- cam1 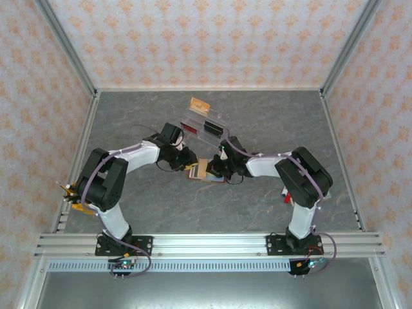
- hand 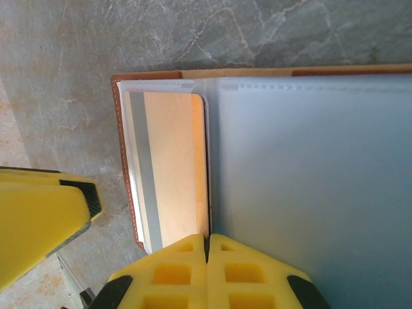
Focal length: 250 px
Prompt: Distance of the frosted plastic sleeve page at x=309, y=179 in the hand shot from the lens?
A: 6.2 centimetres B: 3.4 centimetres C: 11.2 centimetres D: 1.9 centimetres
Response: A: 6.2 centimetres

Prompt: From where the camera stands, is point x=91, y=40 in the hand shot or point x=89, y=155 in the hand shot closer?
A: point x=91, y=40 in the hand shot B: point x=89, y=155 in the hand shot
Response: A: point x=91, y=40 in the hand shot

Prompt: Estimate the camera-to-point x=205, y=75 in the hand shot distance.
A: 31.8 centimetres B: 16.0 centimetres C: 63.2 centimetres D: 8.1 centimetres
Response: D: 8.1 centimetres

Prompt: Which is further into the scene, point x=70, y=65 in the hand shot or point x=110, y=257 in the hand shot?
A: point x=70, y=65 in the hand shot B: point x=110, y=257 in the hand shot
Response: B: point x=110, y=257 in the hand shot

